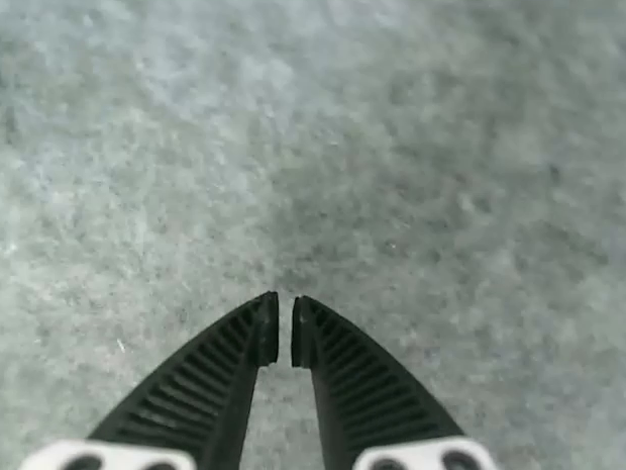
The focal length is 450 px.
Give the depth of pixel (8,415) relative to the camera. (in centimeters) 14.2 centimeters.
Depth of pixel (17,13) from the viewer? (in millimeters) 113 millimeters.
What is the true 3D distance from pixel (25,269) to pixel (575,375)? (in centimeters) 16.5 centimeters.
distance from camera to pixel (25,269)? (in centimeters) 13.0 centimeters.
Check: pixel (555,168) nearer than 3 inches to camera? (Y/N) N.
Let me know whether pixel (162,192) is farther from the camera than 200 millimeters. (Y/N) N.
